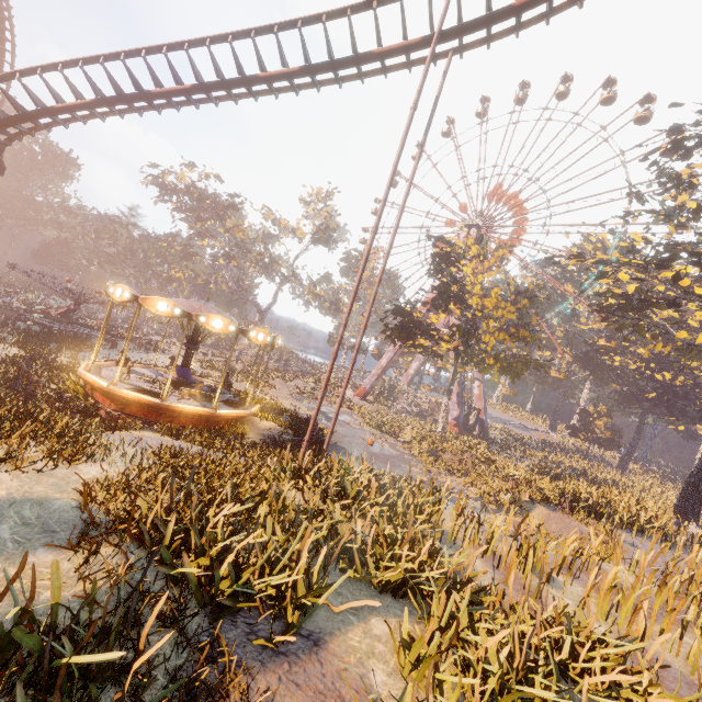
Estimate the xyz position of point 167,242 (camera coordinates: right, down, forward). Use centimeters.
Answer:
(-2980, -1753, 5694)

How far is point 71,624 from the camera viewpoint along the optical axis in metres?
3.55

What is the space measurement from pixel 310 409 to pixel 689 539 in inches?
1011

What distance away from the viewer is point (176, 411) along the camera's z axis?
13.7 meters

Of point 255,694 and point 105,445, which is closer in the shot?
point 255,694

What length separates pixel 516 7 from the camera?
1085 cm

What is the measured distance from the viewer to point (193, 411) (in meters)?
13.9

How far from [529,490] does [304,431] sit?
12631mm

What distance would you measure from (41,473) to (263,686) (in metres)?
5.79

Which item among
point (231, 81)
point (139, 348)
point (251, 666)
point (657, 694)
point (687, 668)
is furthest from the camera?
point (139, 348)

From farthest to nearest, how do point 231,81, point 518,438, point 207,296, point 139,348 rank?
point 518,438
point 139,348
point 207,296
point 231,81

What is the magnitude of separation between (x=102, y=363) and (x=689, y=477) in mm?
35186

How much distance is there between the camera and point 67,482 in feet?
21.9

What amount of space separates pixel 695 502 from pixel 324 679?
2924cm

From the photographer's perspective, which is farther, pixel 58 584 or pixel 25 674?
pixel 58 584

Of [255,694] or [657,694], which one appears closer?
[255,694]

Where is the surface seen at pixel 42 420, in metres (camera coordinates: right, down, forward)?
(-7.35, 1.66, 8.35)

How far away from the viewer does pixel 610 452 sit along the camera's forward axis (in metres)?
63.7

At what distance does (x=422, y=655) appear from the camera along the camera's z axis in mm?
5039

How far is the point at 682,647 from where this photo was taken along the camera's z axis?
787 centimetres

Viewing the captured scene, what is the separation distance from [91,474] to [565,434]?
78.1 m

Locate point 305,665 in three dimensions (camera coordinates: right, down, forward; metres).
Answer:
(-0.58, 3.99, 4.46)

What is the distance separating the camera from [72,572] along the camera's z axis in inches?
187
